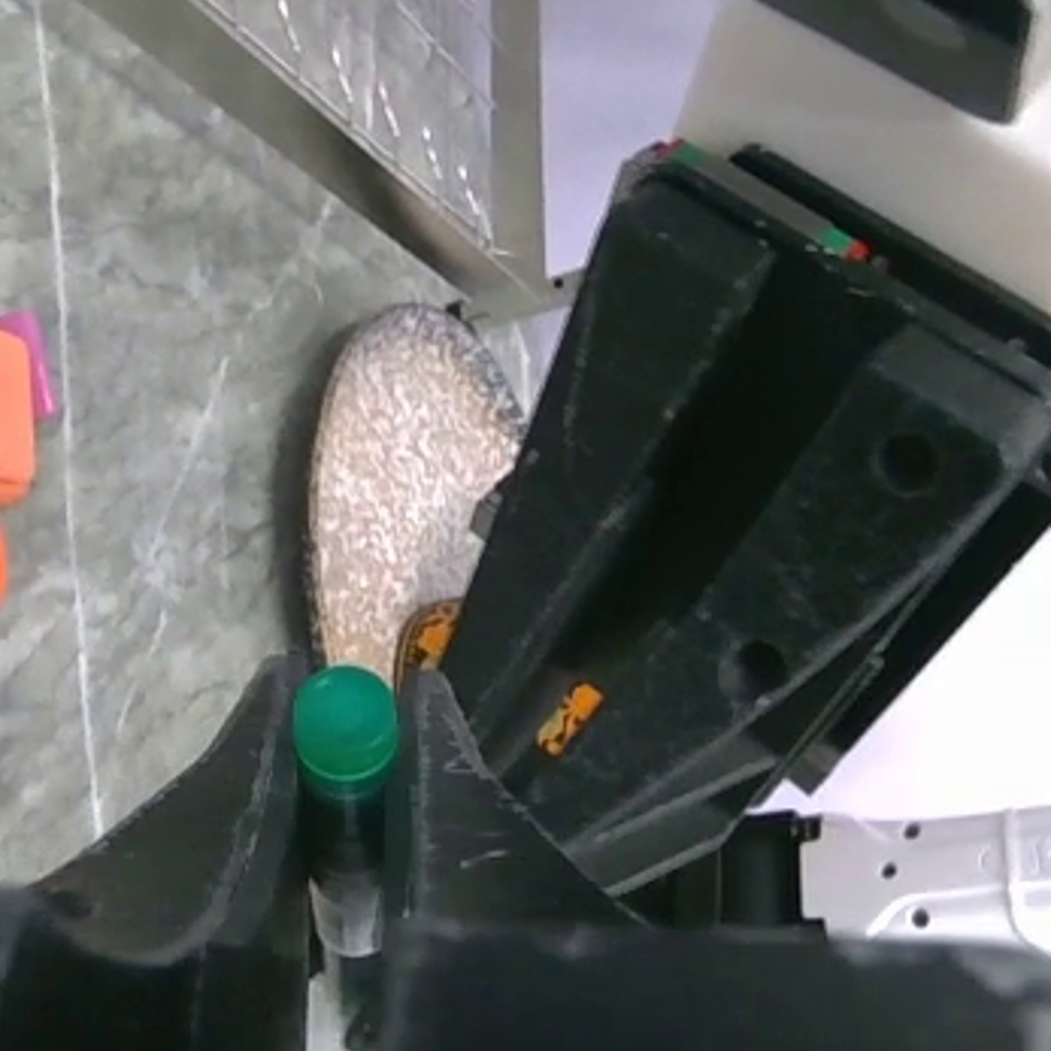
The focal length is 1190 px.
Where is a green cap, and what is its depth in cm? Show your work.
Pixel: (346, 707)
Edge pixels: (295, 732), (398, 732)
Size in the image = 398 - 295 = 103 px
Real size ≈ 1.0 cm
Depth = focal length · real size / size in the image = 1190 · 1.0 / 103 = 11.6 cm
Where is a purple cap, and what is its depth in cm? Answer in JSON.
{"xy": [16, 322], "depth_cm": 33.3}
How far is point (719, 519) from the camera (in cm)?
16.3
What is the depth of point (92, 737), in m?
0.35
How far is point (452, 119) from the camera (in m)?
0.63
